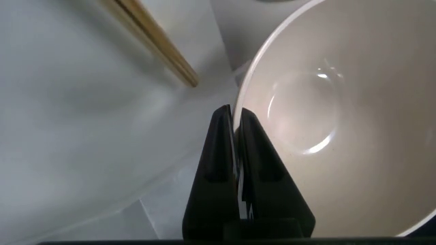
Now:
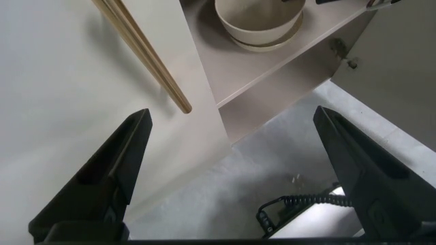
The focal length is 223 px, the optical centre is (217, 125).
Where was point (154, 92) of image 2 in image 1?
[147, 60]
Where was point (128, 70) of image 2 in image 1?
[94, 26]
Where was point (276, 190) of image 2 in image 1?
hidden
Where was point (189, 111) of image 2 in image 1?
[195, 85]
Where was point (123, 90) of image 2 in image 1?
[96, 60]
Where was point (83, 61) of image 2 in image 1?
out of view
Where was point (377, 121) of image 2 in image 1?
hidden
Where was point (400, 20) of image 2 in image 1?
out of view
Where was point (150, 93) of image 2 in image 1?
[140, 62]
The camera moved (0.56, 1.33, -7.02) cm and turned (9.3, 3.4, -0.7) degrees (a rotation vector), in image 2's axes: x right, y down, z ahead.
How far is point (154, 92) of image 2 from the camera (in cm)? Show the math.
In image 1: (147, 60)
Lens distortion: small
Without the rotation = (147, 60) rotated by (-9.3, -3.4, 0.7) degrees = (135, 96)
Parallax in x = 135 − 154 = -19 px
Pixels from centre = 135 − 217 = -82 px
Depth = (focal length × move right − pixels from centre × move ahead) ÷ parallax = (223 × 0.56 − (-82) × (-7.02)) ÷ (-19) = (124.88 − 575.64) ÷ (-19) = -450.76 ÷ (-19) = 23.7 cm
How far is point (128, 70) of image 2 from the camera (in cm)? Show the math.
In image 1: (94, 26)
Lens distortion: small
Without the rotation = (94, 26) rotated by (-9.3, -3.4, 0.7) degrees = (85, 63)
Parallax in x = 85 − 128 = -43 px
Pixels from centre = 85 − 217 = -132 px
Depth = (focal length × move right − pixels from centre × move ahead) ÷ parallax = (223 × 0.56 − (-132) × (-7.02)) ÷ (-43) = (124.88 − 926.64) ÷ (-43) = -801.76 ÷ (-43) = 18.6 cm
